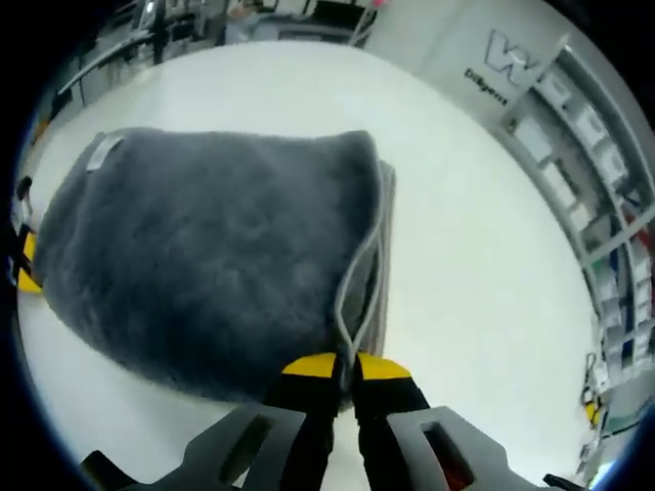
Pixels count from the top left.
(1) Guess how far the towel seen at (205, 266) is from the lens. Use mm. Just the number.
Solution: 105
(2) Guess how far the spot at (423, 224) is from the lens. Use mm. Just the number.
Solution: 194
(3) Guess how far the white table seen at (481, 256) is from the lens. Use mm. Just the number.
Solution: 208
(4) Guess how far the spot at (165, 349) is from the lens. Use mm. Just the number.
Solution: 83
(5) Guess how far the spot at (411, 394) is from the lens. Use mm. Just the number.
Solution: 66
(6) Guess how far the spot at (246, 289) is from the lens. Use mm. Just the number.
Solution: 108
